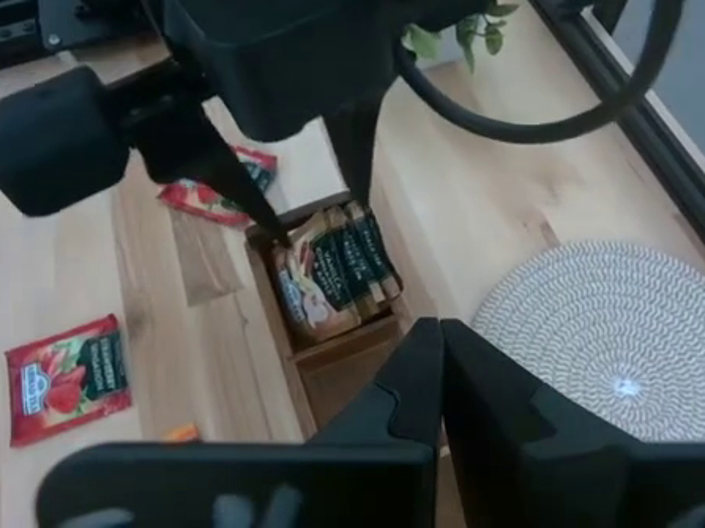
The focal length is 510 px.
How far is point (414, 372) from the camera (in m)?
0.078
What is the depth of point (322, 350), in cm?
29.4
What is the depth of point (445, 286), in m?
0.356
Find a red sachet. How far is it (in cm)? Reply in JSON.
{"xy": [67, 369], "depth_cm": 33.3}
